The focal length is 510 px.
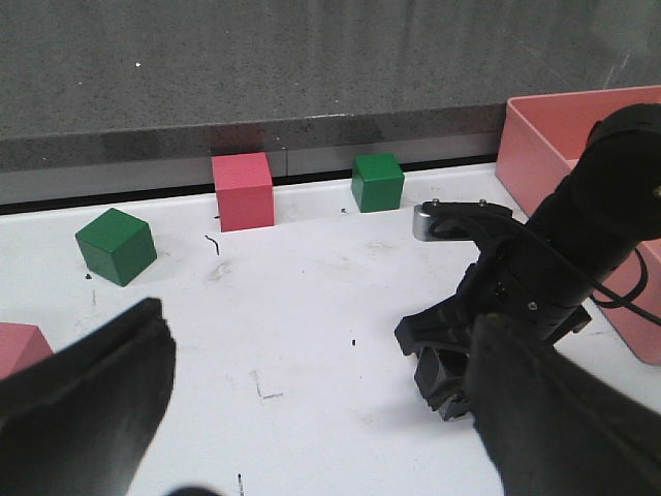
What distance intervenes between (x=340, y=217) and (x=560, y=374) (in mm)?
505

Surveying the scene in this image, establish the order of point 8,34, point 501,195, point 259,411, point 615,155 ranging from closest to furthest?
point 615,155 → point 259,411 → point 501,195 → point 8,34

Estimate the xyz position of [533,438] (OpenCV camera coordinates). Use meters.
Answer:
(0.035, 0.037, 0.087)

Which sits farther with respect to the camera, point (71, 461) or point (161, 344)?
point (161, 344)

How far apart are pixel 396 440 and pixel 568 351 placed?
0.186m

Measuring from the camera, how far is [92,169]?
556 millimetres

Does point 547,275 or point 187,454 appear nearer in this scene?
point 547,275

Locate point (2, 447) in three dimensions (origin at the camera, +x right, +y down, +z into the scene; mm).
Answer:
(-39, 27, 61)

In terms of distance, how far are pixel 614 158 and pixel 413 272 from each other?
295mm

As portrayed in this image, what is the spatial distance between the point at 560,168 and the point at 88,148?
0.490m

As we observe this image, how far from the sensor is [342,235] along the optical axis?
1.853ft

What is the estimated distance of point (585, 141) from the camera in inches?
26.31

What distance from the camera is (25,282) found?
49.5 cm

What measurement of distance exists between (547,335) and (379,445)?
0.152 meters

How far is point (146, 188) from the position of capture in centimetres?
59.3

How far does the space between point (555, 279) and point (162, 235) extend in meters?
0.403

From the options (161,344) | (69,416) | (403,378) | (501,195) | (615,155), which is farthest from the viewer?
(501,195)

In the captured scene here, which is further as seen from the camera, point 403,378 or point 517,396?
point 403,378

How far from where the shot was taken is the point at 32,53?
64.4cm

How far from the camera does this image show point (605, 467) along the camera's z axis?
0.070 m

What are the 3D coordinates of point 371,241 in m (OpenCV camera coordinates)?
(0.044, 0.018, 0.560)

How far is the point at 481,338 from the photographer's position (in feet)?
0.346

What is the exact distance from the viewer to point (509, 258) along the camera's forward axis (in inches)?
12.50
